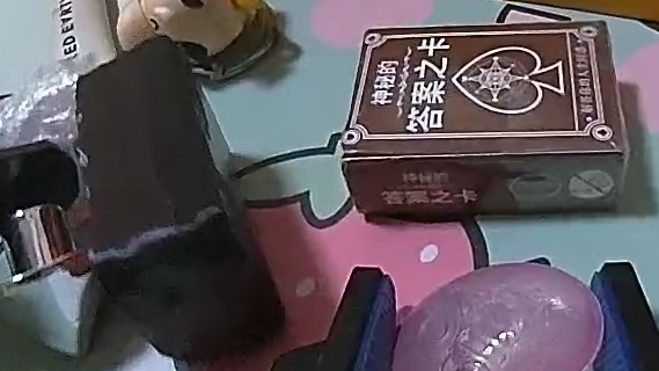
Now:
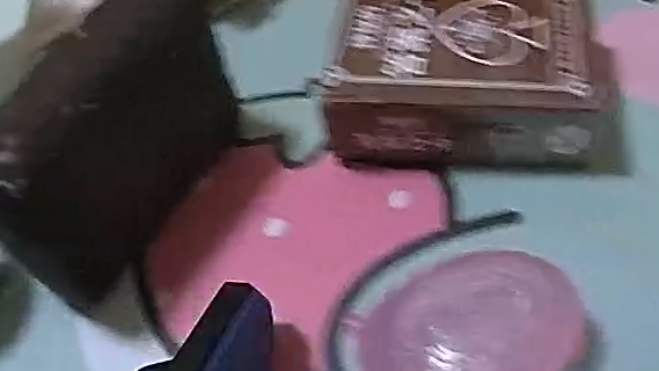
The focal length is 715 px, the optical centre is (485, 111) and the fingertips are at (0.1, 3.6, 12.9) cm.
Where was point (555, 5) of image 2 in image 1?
[572, 47]
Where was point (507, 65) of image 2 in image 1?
[527, 113]
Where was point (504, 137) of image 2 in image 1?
[528, 185]
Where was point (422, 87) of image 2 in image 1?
[442, 141]
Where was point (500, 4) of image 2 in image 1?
[517, 49]
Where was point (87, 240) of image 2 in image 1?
[126, 293]
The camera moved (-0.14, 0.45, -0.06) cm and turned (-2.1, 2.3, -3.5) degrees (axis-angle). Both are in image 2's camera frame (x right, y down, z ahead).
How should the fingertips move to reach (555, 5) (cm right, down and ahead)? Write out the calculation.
Match in image 1: (572, 47)
Lens distortion: small
Corrected for the turn = (572, 47) rotated by (2.1, -2.3, 3.5) degrees = (548, 25)
Shift in y = 25 - 5 = 20 px
Pixels from centre = 25 - 111 = -86 px
Depth = (focal length * move down - pixels from centre * move ahead) / shift = (715 * 0.45 - (-86) * (-0.06)) / 20 = (321.75 - 5.16) / 20 = 316.59 / 20 = 15.8 cm
Right of the camera = (x - centre x) * depth / focal length = (555 - 485) * 15.8 / 715 = 1.5 cm
Down from the camera = (y - centre y) * depth / focal length = (5 - 111) * 15.8 / 715 = -2.3 cm
Offset = (right, down, depth) - fingertips = (1.5, -2.3, 15.8) - (0.1, 3.6, 12.9) = (1.4, -5.9, 2.9) cm
Would the fingertips close on that exact spot? no
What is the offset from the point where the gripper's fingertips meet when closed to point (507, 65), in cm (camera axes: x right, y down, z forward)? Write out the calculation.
Match in image 1: (527, 113)
Lens distortion: small
Corrected for the turn = (527, 113) rotated by (2.1, -2.3, 3.5) degrees = (499, 88)
Shift in y = 88 - 65 = 23 px
Pixels from centre = 88 - 111 = -23 px
Depth = (focal length * move down - pixels from centre * move ahead) / shift = (715 * 0.45 - (-23) * (-0.06)) / 23 = (321.75 - 1.38) / 23 = 320.37 / 23 = 13.9 cm
Right of the camera = (x - centre x) * depth / focal length = (507 - 485) * 13.9 / 715 = 0.4 cm
Down from the camera = (y - centre y) * depth / focal length = (65 - 111) * 13.9 / 715 = -0.9 cm
Offset = (right, down, depth) - fingertips = (0.4, -0.9, 13.9) - (0.1, 3.6, 12.9) = (0.3, -4.5, 1.0) cm
Would the fingertips close on that exact spot? no
